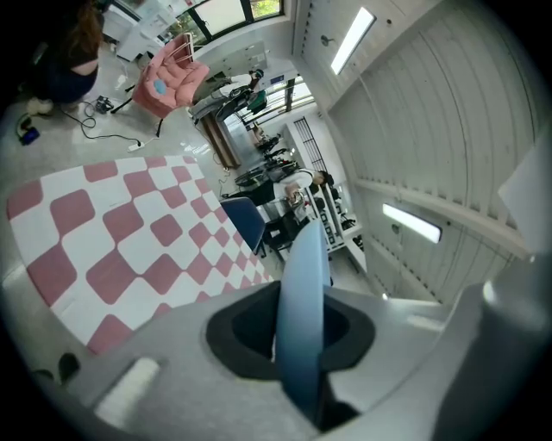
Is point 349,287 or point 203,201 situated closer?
point 203,201

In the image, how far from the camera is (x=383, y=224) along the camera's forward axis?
2960 millimetres

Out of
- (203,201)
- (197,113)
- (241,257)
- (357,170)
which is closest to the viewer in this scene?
(203,201)

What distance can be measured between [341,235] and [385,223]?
1.265 m

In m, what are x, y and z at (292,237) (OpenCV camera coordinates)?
(0.163, 0.284, 2.043)

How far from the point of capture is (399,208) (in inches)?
67.06

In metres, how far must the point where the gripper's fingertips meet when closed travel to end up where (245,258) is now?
0.519

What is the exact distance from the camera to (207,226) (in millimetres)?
432

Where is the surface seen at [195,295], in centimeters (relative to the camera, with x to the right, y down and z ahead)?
(-22.8, 19.9, 27.5)

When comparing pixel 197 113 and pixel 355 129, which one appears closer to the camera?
pixel 197 113

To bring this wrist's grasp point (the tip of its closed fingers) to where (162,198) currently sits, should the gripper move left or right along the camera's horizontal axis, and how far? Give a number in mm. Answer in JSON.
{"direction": "left", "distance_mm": 346}

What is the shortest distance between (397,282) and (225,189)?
506.2cm

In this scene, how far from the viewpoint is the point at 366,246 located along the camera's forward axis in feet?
13.196

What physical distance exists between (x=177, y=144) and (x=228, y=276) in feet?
6.667

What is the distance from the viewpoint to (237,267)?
49.8 centimetres

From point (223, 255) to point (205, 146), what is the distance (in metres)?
2.554

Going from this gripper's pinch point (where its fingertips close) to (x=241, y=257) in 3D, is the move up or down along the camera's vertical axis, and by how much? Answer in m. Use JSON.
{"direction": "down", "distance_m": 0.121}

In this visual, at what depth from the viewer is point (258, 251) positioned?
2.318 metres

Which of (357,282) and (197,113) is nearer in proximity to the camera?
(197,113)

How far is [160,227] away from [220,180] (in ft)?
7.509

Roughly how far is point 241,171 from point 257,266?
3.402 meters

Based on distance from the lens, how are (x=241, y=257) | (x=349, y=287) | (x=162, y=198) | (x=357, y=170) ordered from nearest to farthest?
1. (x=162, y=198)
2. (x=241, y=257)
3. (x=357, y=170)
4. (x=349, y=287)

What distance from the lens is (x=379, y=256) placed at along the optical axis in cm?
356.9

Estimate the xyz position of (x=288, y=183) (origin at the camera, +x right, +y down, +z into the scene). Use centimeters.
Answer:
(8.8, -52.4, 186.9)

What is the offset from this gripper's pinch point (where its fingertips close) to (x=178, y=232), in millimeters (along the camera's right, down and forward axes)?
(-300, -18, 196)

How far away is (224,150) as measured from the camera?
2590 mm

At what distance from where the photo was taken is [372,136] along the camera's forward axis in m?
1.966
